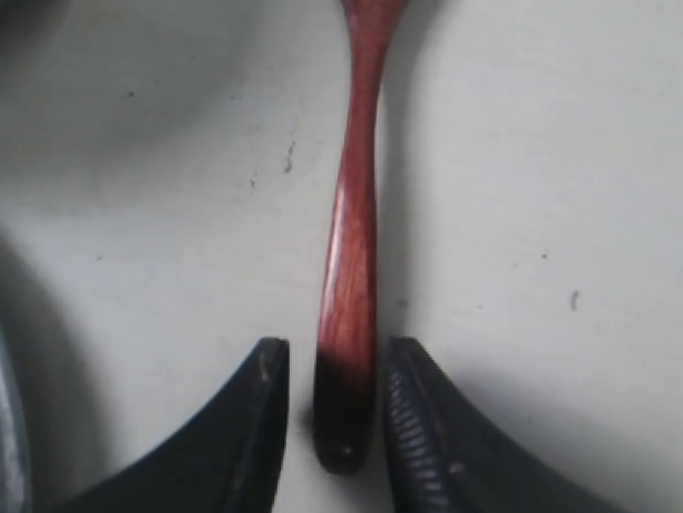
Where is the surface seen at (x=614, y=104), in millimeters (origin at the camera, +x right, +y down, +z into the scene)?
(75, -42, 149)

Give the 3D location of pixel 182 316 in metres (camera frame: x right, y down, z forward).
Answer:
(-0.041, 0.015, 0.142)

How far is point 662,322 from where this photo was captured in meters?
0.138

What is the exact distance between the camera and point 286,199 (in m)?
0.147

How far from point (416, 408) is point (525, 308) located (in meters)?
0.062

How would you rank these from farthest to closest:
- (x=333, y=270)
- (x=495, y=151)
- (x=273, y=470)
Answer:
(x=495, y=151), (x=333, y=270), (x=273, y=470)

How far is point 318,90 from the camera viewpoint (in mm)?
153

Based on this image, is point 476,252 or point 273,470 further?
point 476,252

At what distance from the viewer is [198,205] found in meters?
0.148

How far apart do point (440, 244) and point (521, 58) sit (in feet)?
0.194

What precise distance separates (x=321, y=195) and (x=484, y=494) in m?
0.095

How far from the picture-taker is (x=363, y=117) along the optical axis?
136 mm

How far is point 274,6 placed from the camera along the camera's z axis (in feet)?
0.521

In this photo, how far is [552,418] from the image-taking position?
0.134m

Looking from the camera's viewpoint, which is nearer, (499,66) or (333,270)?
(333,270)

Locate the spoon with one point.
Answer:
[357,210]

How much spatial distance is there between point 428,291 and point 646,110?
7.8cm

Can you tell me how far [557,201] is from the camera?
145mm
